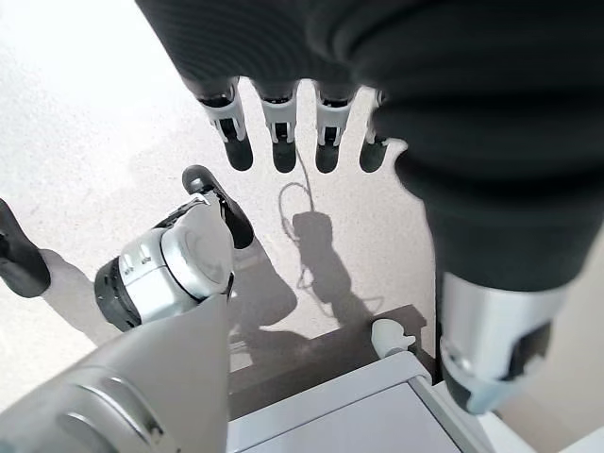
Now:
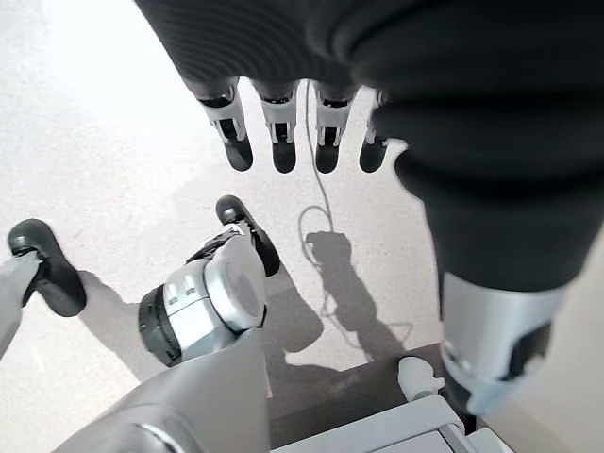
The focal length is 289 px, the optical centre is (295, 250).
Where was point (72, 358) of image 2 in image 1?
[41, 338]
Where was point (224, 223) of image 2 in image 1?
[190, 193]
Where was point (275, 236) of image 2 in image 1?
[248, 208]
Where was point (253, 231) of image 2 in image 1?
[223, 202]
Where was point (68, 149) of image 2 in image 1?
[15, 117]
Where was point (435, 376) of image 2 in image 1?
[405, 334]
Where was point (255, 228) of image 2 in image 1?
[225, 199]
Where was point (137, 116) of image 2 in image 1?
[89, 79]
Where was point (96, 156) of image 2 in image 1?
[47, 124]
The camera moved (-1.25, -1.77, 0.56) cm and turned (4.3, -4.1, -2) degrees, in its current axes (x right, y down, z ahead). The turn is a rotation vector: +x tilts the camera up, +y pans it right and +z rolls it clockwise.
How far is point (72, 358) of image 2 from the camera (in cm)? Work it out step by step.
In image 1: (41, 338)
Lens distortion: too large to triangulate
Estimated depth: about 64.1 cm
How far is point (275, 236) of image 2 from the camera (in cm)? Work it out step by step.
In image 1: (248, 208)
Lens distortion: small
Corrected for the turn = (248, 208) rotated by (-4.3, 4.1, 2) degrees = (270, 229)
Parallax in y = 229 - 236 = -7 px, too small to triangulate
Estimated depth: about 65.2 cm
